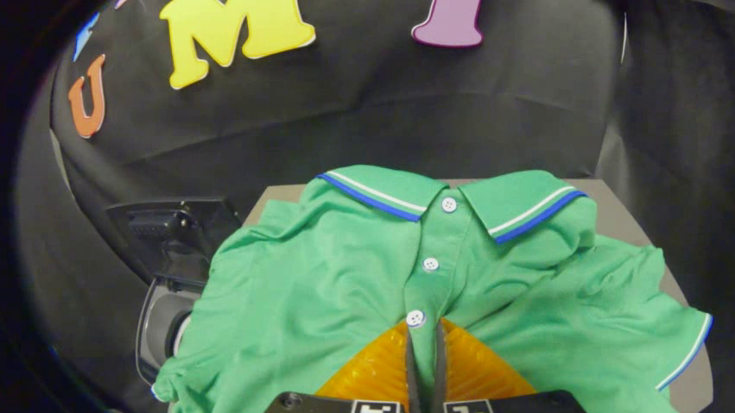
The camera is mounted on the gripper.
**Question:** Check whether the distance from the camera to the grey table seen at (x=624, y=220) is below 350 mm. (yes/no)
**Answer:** yes

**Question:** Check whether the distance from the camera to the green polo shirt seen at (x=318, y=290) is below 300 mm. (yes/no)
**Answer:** yes

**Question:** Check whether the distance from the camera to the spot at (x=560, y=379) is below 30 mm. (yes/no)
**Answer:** no

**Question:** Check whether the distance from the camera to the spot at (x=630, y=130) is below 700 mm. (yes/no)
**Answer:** yes

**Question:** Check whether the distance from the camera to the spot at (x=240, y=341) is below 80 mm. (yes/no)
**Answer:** no

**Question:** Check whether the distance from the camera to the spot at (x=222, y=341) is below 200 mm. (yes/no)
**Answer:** yes

